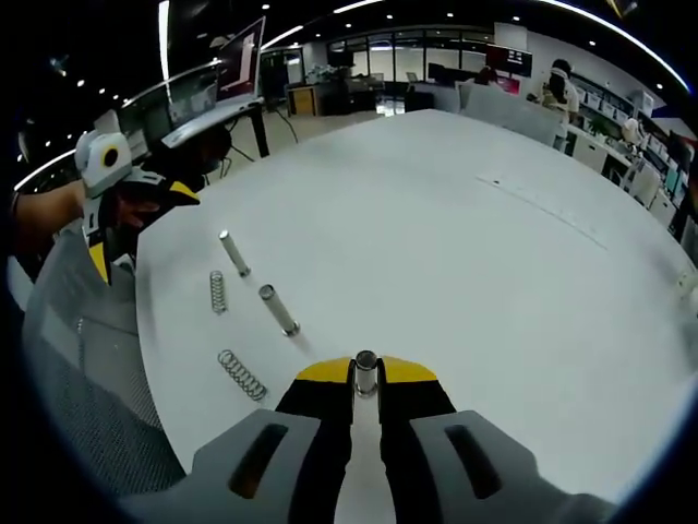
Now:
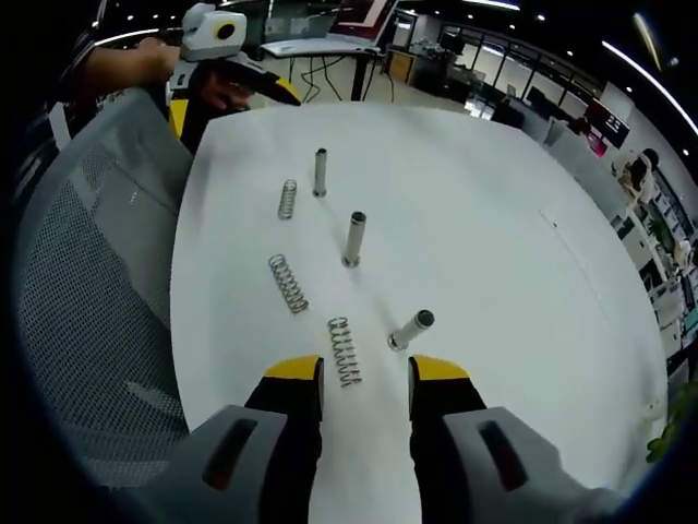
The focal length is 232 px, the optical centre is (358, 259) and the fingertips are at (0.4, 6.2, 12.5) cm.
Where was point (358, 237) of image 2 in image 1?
[279, 308]
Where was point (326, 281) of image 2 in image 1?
[276, 358]
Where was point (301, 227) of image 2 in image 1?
[238, 314]
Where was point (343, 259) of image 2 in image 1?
[284, 330]
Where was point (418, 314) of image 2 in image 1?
[357, 358]
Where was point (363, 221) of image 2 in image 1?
[274, 292]
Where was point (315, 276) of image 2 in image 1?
[265, 358]
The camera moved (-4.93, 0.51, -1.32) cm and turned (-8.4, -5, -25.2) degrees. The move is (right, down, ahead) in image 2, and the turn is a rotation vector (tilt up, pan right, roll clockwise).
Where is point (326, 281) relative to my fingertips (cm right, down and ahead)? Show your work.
Match in image 1: (276, 358)
Lens distortion: too large to triangulate
Estimated depth: about 19.8 cm
Right of the camera = (x - centre x) * depth / focal length = (326 - 358) * 19.8 / 232 = -2.7 cm
Down from the camera = (y - centre y) * depth / focal length = (281 - 259) * 19.8 / 232 = 1.9 cm
From the fingertips = (right, down, depth) - fingertips = (-2.7, 1.9, 19.8) - (0.4, 6.2, 12.5) = (-3.1, -4.3, 7.3) cm
Between the fingers? no
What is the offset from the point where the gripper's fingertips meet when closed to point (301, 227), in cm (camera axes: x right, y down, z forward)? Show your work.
Match in image 1: (238, 314)
Lens distortion: too large to triangulate
Estimated depth: about 22.9 cm
Right of the camera = (x - centre x) * depth / focal length = (301 - 358) * 22.9 / 232 = -5.6 cm
Down from the camera = (y - centre y) * depth / focal length = (227 - 259) * 22.9 / 232 = -3.2 cm
From the fingertips = (right, down, depth) - fingertips = (-5.6, -3.2, 22.9) - (0.4, 6.2, 12.5) = (-6.0, -9.4, 10.4) cm
Between the fingers? no
